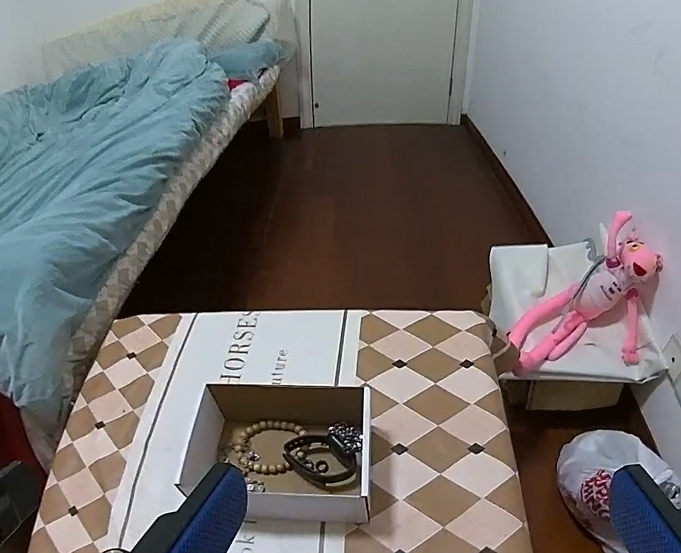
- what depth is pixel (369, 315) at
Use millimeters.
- 598 millimeters
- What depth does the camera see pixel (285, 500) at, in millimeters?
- 345 millimeters
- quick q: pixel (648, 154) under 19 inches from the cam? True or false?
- false
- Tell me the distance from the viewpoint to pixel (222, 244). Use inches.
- 62.6 inches
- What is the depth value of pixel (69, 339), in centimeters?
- 58.7 centimeters
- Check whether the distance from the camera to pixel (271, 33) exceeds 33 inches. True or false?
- true
